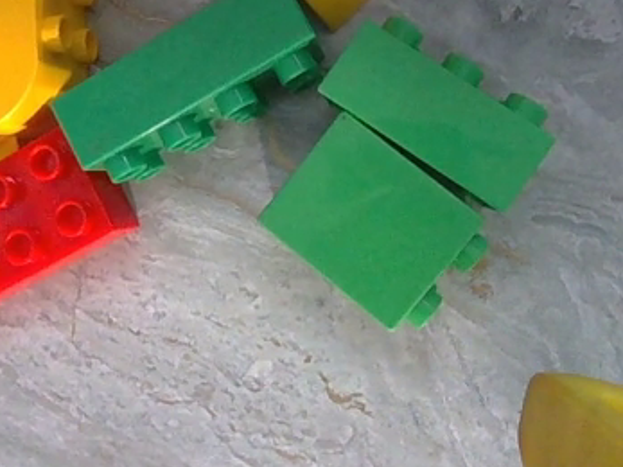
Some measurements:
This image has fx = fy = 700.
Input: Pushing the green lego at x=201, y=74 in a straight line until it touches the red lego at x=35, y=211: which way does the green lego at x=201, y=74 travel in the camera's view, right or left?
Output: left
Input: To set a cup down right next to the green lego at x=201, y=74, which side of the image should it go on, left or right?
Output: left
